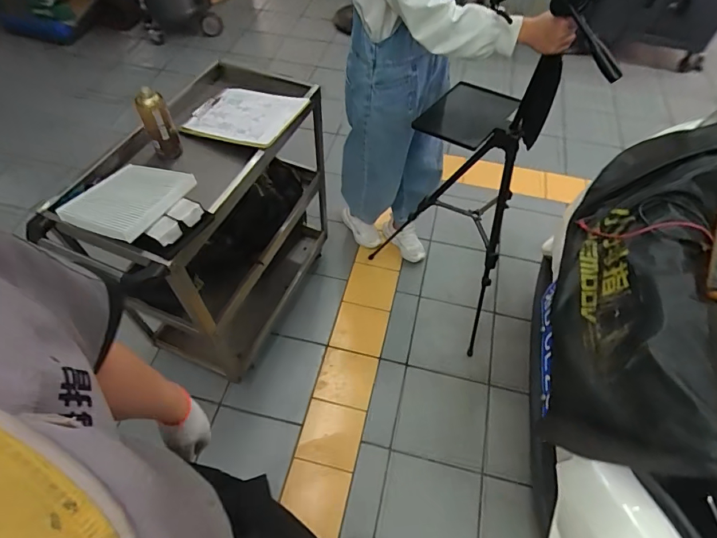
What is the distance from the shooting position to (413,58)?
113.4 centimetres

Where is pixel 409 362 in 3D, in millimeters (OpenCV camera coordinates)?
(193, 357, 1623)

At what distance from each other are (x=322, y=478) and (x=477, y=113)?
123.2 cm

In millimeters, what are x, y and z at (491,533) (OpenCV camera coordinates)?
(400, 798, 1285)

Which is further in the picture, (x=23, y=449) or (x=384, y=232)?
(x=384, y=232)

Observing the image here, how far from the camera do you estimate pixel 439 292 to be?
176.6 cm

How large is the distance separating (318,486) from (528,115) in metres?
1.26

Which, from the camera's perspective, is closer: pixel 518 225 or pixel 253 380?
pixel 253 380

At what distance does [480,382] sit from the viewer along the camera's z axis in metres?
1.58

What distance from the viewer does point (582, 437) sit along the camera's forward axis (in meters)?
0.92

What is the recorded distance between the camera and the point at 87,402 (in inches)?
10.19

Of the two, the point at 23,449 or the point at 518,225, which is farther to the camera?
the point at 518,225

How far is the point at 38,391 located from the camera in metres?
0.23

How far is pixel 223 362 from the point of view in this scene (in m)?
1.47

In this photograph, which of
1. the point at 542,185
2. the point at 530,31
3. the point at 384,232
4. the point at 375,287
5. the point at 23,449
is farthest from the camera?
the point at 542,185

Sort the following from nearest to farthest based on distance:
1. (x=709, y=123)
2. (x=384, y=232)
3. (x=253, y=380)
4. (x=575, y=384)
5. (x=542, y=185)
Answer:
(x=575, y=384)
(x=709, y=123)
(x=253, y=380)
(x=384, y=232)
(x=542, y=185)

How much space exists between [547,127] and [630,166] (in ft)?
3.86

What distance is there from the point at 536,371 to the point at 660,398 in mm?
449

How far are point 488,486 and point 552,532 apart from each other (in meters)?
0.39

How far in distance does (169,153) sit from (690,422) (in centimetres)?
131.5

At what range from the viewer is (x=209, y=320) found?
45.32 inches

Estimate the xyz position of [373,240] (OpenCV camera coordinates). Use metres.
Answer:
(0.067, -0.125, 1.877)

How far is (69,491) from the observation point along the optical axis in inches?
7.66
